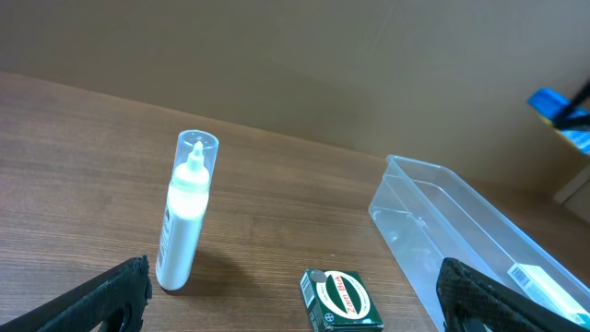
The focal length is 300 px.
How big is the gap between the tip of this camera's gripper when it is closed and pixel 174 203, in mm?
152

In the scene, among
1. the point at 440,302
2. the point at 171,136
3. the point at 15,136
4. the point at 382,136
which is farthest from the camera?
the point at 382,136

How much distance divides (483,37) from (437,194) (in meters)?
0.35

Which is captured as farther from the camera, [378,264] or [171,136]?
[171,136]

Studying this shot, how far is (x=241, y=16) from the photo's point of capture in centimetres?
50.4

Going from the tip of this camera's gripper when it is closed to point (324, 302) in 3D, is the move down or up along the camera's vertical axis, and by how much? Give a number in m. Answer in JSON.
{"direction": "down", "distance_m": 0.090}

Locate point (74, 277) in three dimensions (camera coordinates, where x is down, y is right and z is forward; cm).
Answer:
(9.1, -18.4, 24.5)

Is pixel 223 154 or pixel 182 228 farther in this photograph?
pixel 223 154

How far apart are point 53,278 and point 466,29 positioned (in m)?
0.72

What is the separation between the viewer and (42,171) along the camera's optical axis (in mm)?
332

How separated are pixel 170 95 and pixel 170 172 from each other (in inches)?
8.52

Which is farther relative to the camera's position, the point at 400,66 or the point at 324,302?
the point at 400,66

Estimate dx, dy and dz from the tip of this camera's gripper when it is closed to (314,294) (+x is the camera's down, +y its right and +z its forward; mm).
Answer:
(87, 19, 187)

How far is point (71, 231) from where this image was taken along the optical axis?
28.1 cm

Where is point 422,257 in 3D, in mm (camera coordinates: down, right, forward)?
(111, 154, 362)

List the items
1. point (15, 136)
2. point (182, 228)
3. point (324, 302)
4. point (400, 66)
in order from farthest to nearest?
point (400, 66) > point (15, 136) > point (324, 302) > point (182, 228)

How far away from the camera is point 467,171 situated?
2.587 feet

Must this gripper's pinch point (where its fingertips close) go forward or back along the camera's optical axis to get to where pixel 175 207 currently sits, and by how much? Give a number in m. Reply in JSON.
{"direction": "forward", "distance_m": 0.123}

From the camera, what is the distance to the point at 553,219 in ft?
2.43

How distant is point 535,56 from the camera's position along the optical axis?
63.1cm

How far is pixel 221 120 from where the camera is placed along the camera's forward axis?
60.0 cm

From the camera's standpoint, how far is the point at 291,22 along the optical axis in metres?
0.52

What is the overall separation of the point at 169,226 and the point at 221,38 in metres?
0.40

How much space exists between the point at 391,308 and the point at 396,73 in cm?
45.4

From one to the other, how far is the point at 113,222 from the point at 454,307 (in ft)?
1.05

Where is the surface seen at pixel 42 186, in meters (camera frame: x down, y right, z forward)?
(0.021, -0.269, 0.315)

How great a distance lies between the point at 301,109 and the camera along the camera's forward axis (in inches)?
24.25
